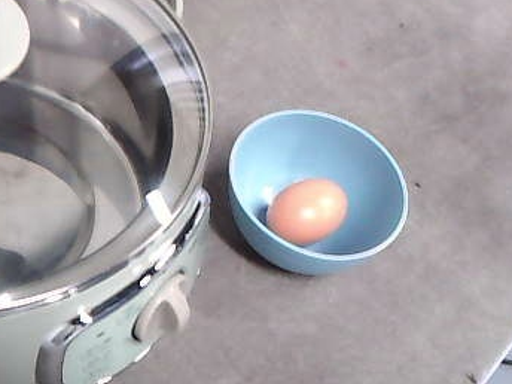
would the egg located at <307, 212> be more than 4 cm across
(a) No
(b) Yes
(b)
